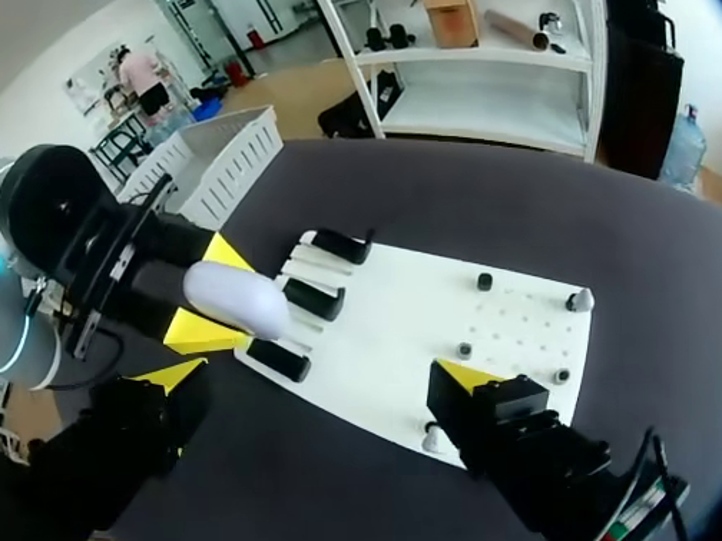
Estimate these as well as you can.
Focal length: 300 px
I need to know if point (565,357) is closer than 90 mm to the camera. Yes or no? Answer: No.
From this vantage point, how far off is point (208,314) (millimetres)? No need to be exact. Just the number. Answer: 123
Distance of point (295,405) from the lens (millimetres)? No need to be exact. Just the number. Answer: 232
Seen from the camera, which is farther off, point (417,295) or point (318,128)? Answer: point (318,128)
